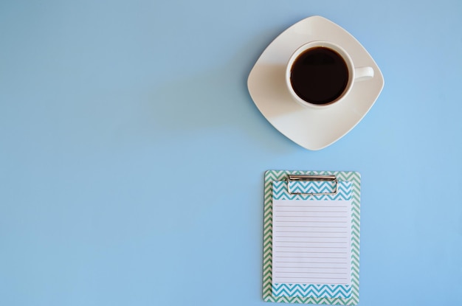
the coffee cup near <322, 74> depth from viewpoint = 746 mm
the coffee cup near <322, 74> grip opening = 83 mm
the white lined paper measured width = 103 mm
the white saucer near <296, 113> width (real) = 153 mm
